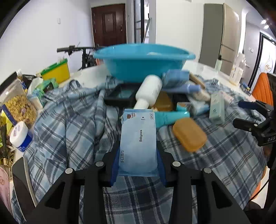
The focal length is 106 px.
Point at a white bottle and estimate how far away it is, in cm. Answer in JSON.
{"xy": [149, 90], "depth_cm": 18.7}
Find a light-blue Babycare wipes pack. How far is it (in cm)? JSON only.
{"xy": [138, 137], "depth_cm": 11.2}
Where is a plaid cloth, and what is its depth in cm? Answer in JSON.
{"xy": [69, 129], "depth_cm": 15.5}
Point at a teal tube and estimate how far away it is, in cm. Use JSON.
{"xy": [172, 116], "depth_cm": 18.3}
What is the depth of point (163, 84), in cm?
22.8
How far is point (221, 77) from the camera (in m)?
0.413
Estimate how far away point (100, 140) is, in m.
0.155
